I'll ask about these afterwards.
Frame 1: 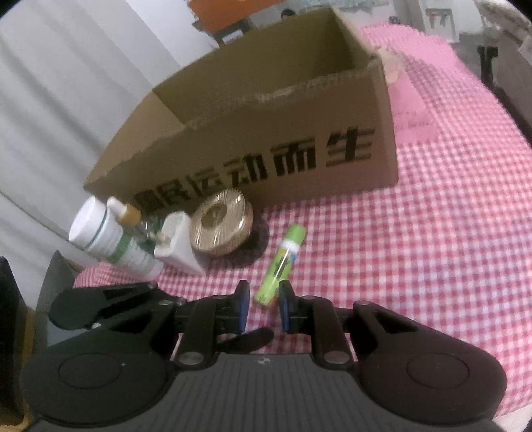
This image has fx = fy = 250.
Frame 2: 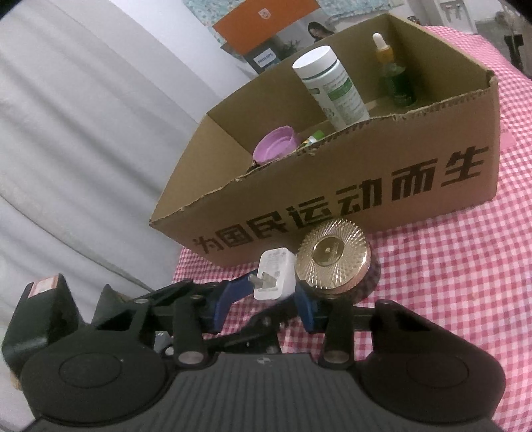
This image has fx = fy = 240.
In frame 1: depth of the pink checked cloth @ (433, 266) 13.4 centimetres
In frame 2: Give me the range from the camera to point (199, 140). 31.9 centimetres
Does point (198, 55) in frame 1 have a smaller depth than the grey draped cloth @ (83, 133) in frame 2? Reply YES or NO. NO
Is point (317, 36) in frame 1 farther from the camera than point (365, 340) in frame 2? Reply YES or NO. YES
